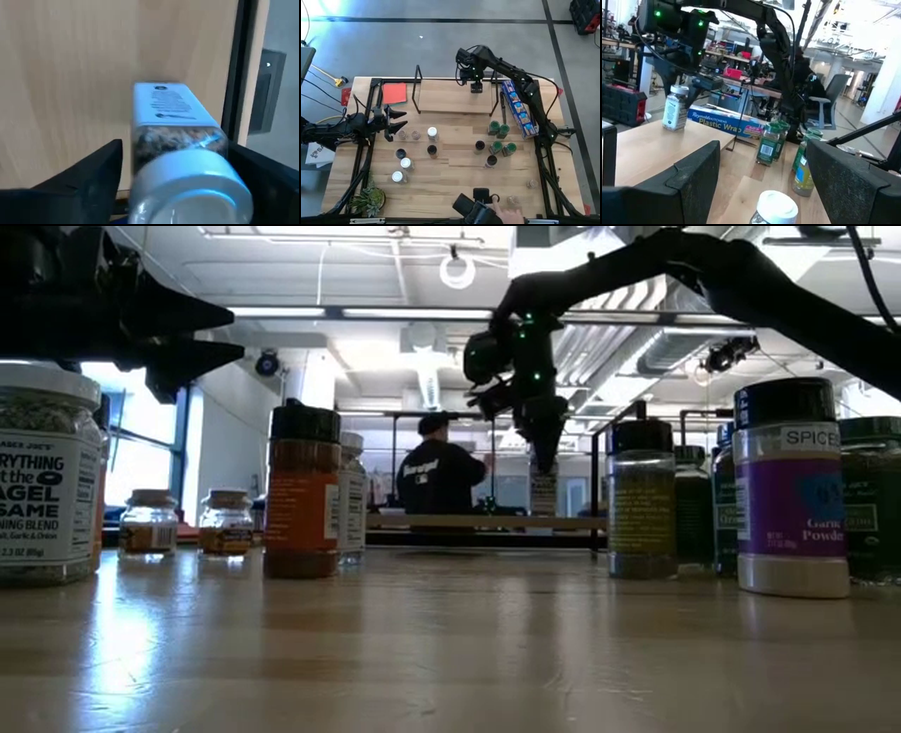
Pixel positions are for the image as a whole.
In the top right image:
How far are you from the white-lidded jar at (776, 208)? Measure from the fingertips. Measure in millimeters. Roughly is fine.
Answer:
137 millimetres
